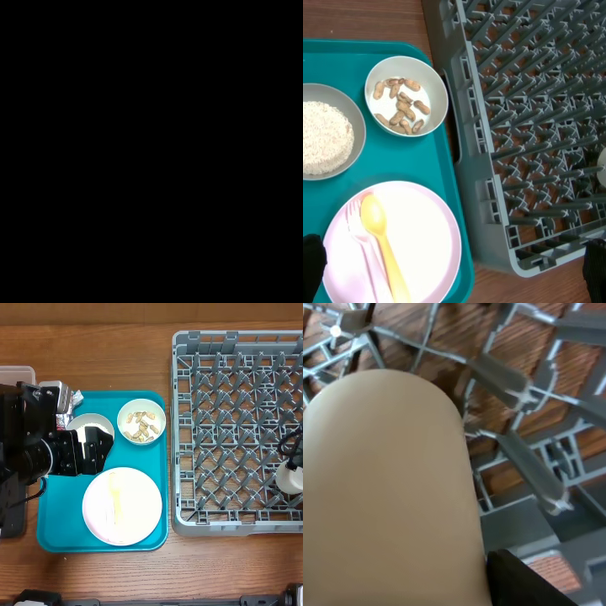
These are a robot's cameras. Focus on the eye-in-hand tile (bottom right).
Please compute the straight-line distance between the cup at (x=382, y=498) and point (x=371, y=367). 0.130 m
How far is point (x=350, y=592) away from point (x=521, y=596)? 0.039 m
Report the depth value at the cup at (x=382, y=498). 0.085 m
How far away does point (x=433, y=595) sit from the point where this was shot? 0.076 m
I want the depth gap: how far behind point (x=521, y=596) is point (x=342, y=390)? 0.032 m
